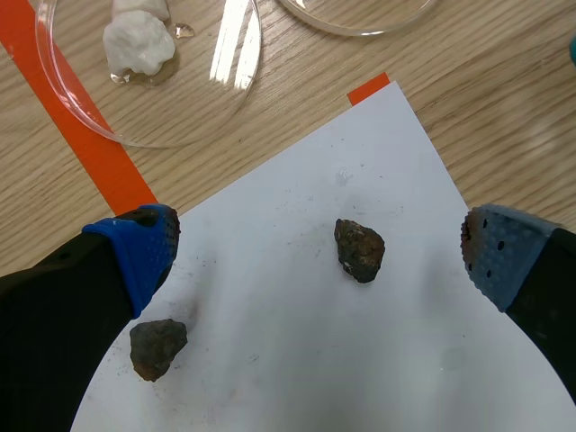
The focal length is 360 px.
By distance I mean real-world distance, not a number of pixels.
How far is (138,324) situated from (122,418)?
0.162 feet

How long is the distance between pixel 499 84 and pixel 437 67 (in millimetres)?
28

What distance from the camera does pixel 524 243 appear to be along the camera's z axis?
0.265ft

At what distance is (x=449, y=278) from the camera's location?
0.16 m

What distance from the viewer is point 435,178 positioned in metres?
0.16

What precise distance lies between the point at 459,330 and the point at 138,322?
14.9 centimetres

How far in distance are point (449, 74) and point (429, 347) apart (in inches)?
4.88

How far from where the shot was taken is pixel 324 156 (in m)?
0.16

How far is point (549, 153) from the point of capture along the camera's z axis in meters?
0.16

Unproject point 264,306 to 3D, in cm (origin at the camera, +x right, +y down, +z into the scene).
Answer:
(-1.2, 3.9, 16.3)

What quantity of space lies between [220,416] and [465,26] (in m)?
0.21

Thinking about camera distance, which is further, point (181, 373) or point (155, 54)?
point (181, 373)

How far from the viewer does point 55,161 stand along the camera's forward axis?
156mm

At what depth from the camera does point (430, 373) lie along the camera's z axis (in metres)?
0.17

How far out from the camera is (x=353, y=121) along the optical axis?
0.507 ft

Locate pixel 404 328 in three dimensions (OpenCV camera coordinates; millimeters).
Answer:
(53, 49, 164)

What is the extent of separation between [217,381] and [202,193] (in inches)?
3.48

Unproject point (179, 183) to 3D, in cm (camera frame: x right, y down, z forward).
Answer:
(-5.0, -1.8, 15.7)

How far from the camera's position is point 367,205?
158mm
